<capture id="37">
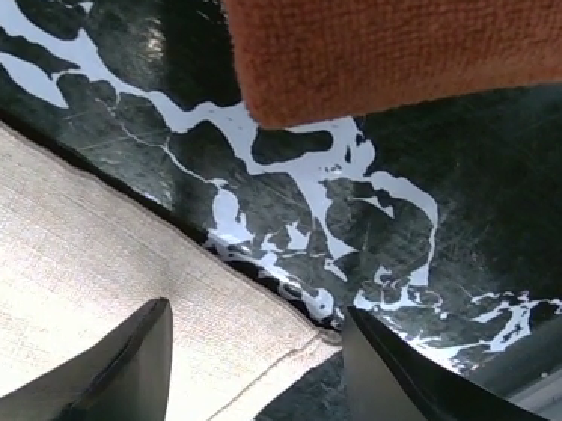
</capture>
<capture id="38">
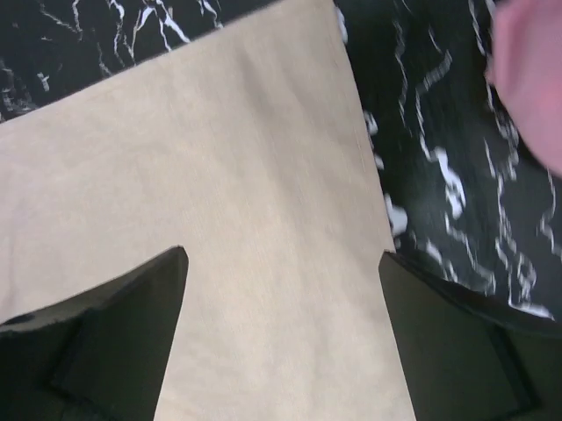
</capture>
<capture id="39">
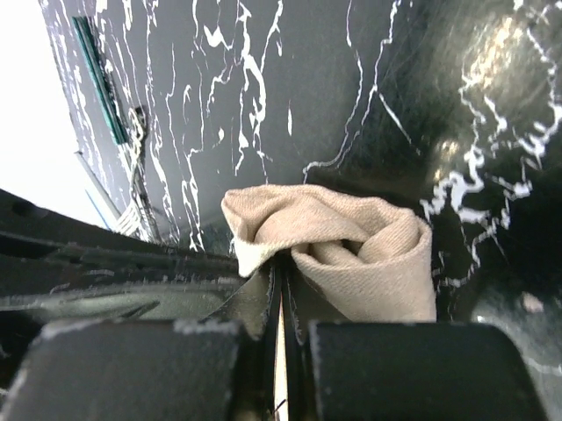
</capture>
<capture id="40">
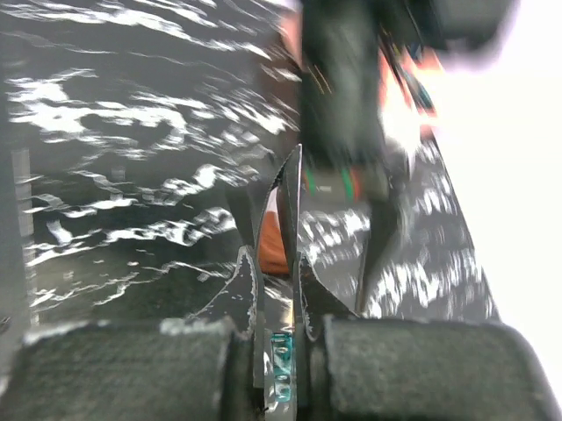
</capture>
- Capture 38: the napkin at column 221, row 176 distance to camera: 0.294m
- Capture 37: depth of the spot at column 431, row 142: 0.127m
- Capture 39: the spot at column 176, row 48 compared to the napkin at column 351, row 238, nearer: the napkin at column 351, row 238
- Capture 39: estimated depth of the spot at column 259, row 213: 0.133m
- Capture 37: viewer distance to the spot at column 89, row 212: 0.142m
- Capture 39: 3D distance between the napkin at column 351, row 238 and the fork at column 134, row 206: 0.338m
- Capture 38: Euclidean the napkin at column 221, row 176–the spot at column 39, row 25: 0.201m
